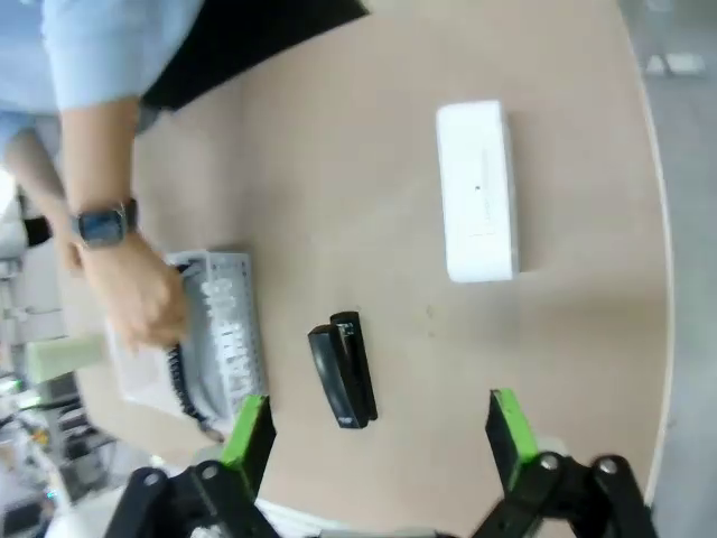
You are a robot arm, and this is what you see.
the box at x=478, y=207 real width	5.3 centimetres
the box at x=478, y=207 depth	27.5 centimetres
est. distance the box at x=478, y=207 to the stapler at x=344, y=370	20.4 centimetres
